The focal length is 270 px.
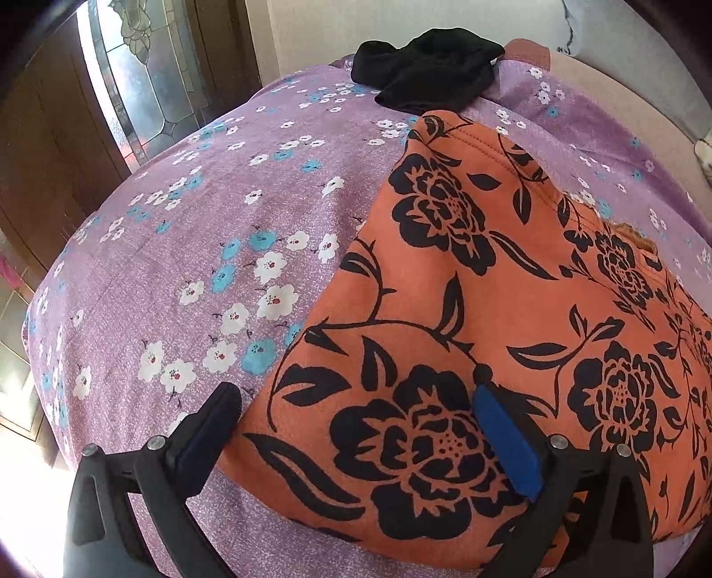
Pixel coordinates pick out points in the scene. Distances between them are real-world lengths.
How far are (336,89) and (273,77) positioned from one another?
667 mm

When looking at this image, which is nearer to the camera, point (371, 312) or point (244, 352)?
point (371, 312)

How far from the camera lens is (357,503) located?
0.239 feet

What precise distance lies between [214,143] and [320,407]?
16.72 inches

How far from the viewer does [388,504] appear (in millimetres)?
73

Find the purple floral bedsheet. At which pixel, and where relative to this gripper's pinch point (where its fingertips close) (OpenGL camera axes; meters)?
[187, 248], offset (-0.135, 0.081, -0.057)

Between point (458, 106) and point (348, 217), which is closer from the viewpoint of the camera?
point (348, 217)

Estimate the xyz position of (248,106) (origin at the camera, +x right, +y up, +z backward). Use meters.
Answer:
(-0.220, 0.412, -0.423)

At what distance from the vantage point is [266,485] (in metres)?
0.078

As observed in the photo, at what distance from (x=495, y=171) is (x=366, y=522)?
0.697ft

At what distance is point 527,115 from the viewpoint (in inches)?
13.07

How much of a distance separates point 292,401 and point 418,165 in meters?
0.145

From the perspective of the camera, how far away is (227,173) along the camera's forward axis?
259mm

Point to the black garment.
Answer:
[426,66]

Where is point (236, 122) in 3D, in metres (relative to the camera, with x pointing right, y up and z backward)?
(-0.210, 0.327, -0.373)

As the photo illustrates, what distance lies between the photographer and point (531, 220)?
0.163 meters

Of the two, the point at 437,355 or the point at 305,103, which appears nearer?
the point at 437,355

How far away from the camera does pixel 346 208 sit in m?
0.194

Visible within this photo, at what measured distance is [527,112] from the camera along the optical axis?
32.8cm
